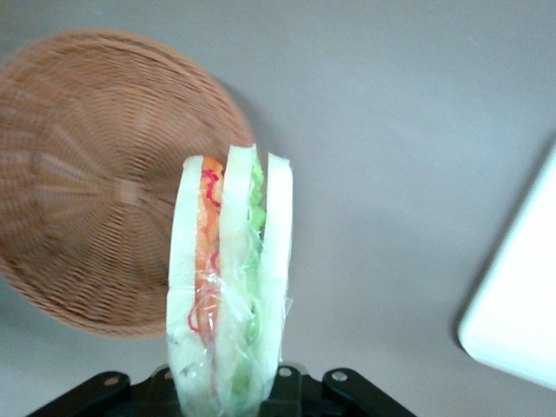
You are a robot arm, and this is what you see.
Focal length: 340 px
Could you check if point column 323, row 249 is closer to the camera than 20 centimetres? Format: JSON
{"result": false}
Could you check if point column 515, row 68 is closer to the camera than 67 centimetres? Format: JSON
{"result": true}
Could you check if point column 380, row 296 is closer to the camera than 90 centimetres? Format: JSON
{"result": true}
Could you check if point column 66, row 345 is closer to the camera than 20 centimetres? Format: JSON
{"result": false}
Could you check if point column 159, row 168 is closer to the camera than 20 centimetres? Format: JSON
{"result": false}
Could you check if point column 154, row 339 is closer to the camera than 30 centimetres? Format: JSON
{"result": false}
